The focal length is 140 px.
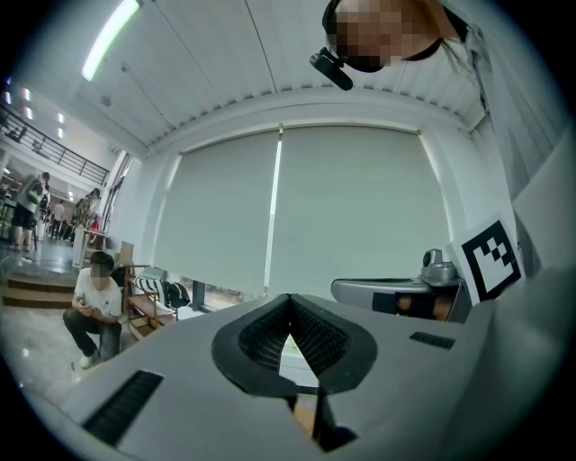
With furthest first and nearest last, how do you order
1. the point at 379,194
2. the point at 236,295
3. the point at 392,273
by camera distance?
the point at 236,295 → the point at 379,194 → the point at 392,273

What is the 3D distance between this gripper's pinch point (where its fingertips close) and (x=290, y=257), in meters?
1.048

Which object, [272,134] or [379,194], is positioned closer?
[379,194]

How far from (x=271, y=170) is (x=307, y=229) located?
751 millimetres

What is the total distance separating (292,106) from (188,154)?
1.844 metres

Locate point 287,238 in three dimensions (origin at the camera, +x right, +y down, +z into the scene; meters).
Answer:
(-0.002, 0.076, 1.184)

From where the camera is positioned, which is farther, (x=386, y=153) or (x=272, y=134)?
(x=272, y=134)

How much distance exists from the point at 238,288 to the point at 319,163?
4.823ft

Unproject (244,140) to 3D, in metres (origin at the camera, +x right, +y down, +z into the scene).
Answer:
(-0.585, -1.198, 1.597)

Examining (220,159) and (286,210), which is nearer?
(286,210)

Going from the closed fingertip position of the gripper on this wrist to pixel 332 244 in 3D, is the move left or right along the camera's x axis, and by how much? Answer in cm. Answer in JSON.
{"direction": "right", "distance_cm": 36.6}

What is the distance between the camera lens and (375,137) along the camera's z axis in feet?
4.084

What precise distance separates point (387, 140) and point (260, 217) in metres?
1.698

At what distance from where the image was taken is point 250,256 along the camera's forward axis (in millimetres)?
1214

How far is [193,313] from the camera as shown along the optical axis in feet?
3.856

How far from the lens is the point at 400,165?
112.0 cm

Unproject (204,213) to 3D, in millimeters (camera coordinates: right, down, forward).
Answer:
(-969, -184, 1439)

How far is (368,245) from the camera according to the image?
1.036 m

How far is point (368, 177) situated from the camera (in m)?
1.161

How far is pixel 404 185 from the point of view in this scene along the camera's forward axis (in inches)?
42.25

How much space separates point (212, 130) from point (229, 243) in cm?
169.0

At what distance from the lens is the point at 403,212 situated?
102.7 centimetres

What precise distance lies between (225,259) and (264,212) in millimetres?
609

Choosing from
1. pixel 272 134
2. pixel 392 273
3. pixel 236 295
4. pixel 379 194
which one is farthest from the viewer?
pixel 272 134

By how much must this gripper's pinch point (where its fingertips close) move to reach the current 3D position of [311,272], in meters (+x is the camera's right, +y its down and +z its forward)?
(0.190, 0.300, 0.969)

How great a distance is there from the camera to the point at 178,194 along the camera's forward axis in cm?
164.5

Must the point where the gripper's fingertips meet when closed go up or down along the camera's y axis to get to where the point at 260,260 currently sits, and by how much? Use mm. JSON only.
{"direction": "down", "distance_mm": 226}
